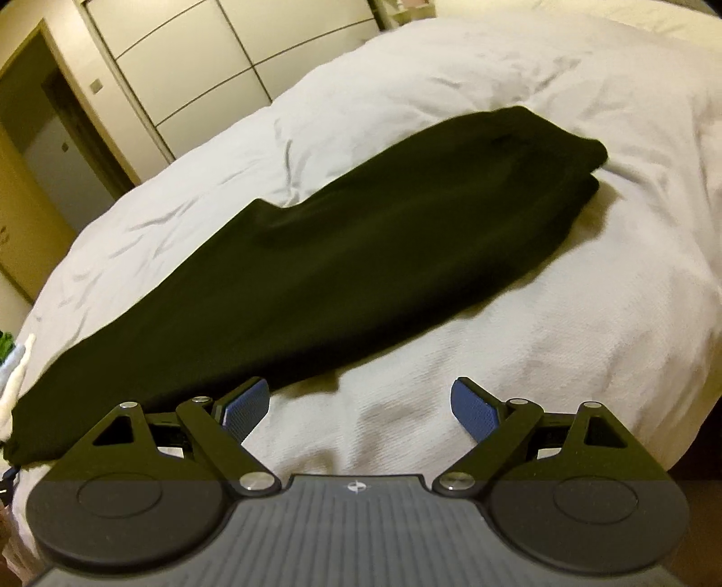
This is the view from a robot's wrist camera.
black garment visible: Y
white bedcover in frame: Y
